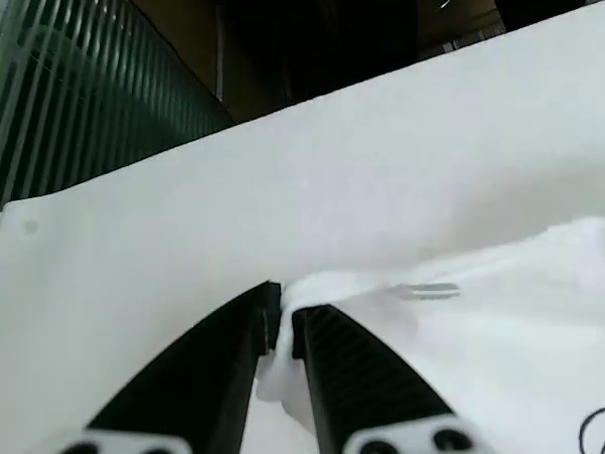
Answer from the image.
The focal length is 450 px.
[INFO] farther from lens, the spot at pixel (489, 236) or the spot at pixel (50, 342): the spot at pixel (50, 342)
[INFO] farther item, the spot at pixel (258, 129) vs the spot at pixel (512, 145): the spot at pixel (258, 129)
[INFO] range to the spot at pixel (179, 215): 43.0 cm
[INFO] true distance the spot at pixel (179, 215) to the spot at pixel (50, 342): 16.6 cm
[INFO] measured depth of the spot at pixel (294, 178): 39.8 cm
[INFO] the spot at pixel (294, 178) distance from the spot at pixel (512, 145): 17.5 cm
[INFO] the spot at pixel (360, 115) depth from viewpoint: 40.1 cm
